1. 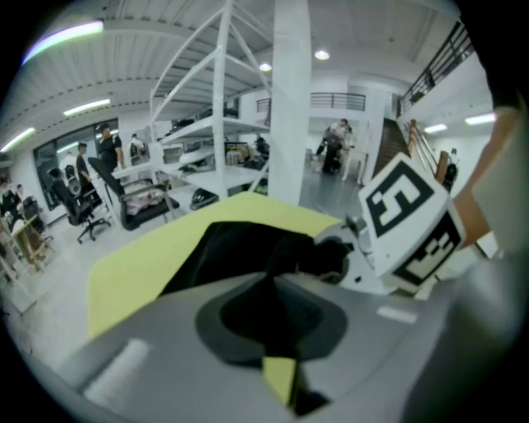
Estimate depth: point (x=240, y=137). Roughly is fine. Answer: I'd say 591 centimeters.
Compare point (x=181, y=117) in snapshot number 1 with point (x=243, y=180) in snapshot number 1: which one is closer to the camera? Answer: Looks like point (x=243, y=180) in snapshot number 1.
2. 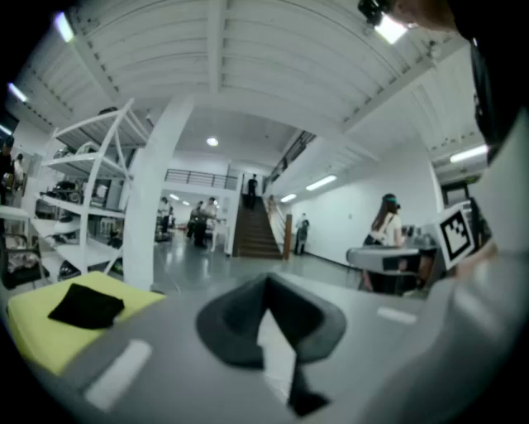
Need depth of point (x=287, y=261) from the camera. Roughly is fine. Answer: Roughly 305 centimeters from the viewpoint.
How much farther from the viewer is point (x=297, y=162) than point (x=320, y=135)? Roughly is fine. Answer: My estimate is 159 centimeters.
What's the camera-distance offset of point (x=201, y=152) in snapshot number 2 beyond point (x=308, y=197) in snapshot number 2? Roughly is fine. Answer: My estimate is 147 centimeters.
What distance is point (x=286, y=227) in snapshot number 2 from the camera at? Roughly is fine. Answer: Roughly 330 centimeters.
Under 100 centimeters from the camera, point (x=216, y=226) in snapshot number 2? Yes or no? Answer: no
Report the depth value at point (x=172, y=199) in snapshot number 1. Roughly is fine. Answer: The camera is 104 centimeters from point (x=172, y=199) in snapshot number 1.
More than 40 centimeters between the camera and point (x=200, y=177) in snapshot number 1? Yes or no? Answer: yes
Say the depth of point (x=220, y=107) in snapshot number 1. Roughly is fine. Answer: That's 52 centimeters.
